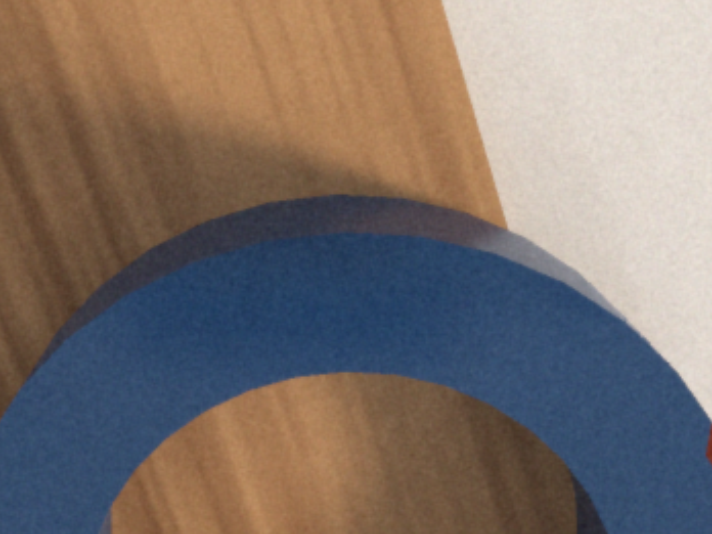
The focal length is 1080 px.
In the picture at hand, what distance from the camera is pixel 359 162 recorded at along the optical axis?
0.525 ft

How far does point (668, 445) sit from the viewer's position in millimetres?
149

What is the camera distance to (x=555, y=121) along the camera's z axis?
16.3cm

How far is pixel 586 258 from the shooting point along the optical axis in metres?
0.169

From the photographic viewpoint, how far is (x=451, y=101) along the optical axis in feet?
0.520

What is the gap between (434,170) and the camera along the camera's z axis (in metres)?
0.161

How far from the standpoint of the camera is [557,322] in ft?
0.469

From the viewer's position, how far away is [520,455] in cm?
17.4

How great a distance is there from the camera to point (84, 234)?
16.1cm
